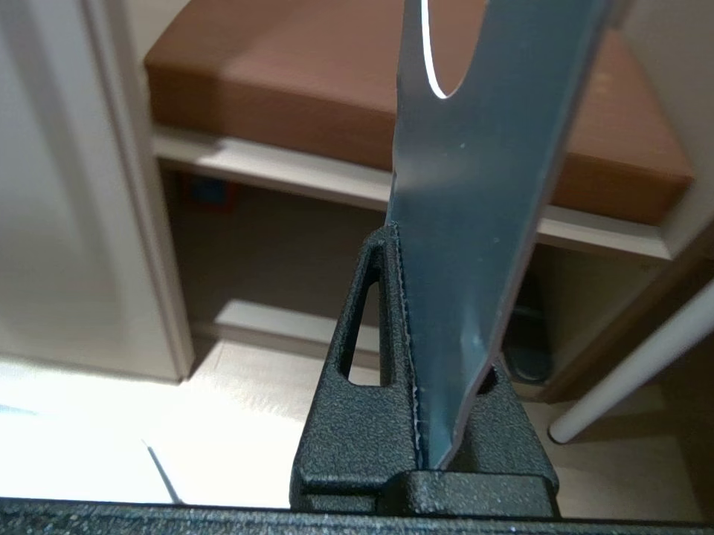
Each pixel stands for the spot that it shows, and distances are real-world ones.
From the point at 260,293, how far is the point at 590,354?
1.881 feet

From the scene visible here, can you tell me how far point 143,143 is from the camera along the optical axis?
0.492 metres

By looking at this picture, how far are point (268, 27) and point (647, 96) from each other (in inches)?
21.17

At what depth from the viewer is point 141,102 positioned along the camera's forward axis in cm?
47.1

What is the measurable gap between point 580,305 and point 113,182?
0.706 metres

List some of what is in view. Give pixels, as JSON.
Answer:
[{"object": "sign", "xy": [479, 186]}]

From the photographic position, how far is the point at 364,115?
56.6cm

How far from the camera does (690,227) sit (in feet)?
1.899

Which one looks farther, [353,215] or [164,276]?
[353,215]

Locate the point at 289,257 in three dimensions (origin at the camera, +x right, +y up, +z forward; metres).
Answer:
(-0.132, 0.020, 0.950)

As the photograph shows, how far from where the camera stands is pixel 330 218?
3.363 ft

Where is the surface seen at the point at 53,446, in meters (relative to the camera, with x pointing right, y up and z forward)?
(-0.343, -0.203, 0.536)

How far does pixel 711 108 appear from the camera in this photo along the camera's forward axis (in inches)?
22.89

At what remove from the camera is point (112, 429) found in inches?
29.94

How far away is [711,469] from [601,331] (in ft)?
1.417

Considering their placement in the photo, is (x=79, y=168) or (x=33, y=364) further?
(x=33, y=364)

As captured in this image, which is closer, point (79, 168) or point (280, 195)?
point (79, 168)

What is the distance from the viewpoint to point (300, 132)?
59.4 cm
